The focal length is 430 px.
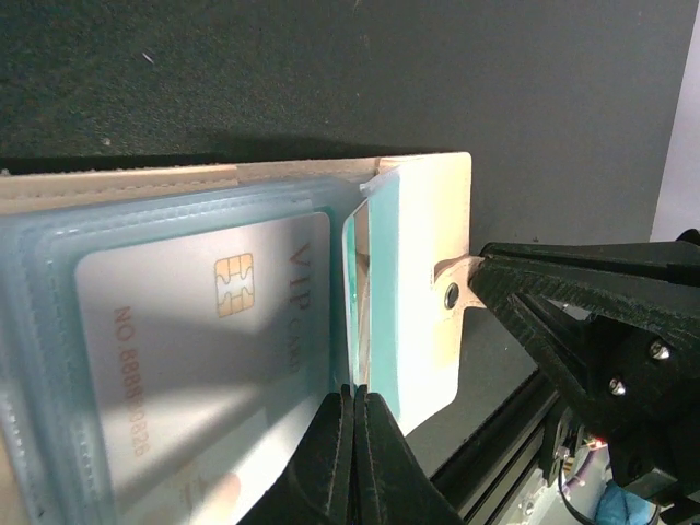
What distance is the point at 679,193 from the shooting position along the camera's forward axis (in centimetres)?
52.8

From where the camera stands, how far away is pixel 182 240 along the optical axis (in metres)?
0.07

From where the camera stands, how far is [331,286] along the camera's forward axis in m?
0.10

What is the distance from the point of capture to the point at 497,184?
18.5 cm

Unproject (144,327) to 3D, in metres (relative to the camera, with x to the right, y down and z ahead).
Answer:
(-0.033, 0.010, 0.069)

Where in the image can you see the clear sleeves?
(378, 317)

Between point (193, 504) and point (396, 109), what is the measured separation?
11.2 centimetres

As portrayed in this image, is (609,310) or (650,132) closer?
(609,310)

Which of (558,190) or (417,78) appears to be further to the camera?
(558,190)

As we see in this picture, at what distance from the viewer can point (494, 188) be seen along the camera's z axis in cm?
18.4

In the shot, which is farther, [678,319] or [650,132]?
[650,132]

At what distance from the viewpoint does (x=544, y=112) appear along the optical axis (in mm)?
207

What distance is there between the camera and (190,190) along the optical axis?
7.5cm

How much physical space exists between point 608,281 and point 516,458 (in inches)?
7.80

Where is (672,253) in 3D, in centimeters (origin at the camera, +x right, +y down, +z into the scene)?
(11.6, -0.5, 15.3)

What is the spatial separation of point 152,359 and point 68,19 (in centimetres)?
5.5

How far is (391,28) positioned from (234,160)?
0.06m

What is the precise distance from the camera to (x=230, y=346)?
0.273ft

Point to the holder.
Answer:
(438, 242)
